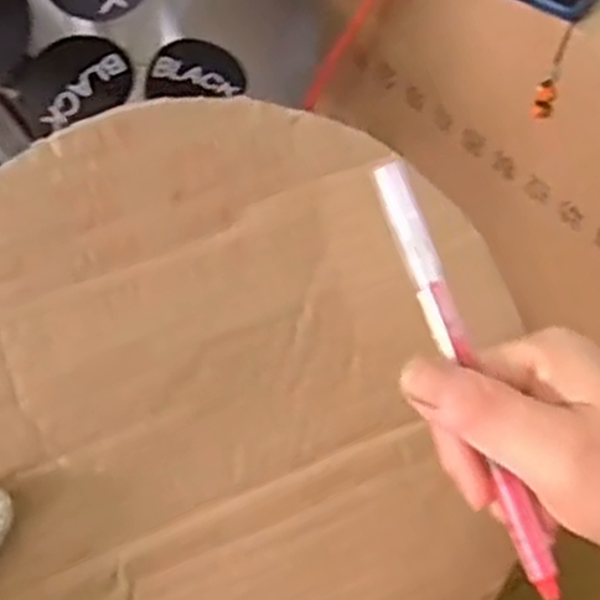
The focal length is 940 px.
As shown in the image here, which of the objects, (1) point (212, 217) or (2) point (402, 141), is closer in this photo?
(1) point (212, 217)

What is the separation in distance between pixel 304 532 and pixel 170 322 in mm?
95

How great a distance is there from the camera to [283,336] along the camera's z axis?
1.156 feet

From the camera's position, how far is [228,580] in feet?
1.17

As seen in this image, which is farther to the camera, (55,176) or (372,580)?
(372,580)

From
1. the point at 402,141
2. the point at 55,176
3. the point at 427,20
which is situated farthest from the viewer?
the point at 402,141

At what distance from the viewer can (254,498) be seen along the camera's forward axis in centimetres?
35.4

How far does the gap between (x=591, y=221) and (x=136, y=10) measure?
1.171 feet

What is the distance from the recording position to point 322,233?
357mm

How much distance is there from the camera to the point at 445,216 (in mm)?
365

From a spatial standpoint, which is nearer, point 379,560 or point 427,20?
point 379,560

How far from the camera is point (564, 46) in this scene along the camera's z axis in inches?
24.07

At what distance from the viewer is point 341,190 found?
0.36m

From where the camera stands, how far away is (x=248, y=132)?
34.6cm

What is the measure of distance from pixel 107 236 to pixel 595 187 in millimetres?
438

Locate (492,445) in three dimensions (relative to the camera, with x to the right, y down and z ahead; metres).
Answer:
(0.059, 0.044, 0.287)

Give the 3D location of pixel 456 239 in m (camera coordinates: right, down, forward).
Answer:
(0.062, -0.024, 0.367)

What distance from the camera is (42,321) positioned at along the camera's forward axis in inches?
12.85

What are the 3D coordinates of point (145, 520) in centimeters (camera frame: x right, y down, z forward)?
(-5.4, 7.7, 34.4)

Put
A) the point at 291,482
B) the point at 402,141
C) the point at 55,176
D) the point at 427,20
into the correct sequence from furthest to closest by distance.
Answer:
the point at 402,141 > the point at 427,20 > the point at 291,482 > the point at 55,176

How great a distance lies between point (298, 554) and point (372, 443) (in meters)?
0.05

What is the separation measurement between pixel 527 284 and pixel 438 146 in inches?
5.46

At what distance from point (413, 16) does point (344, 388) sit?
0.44 m
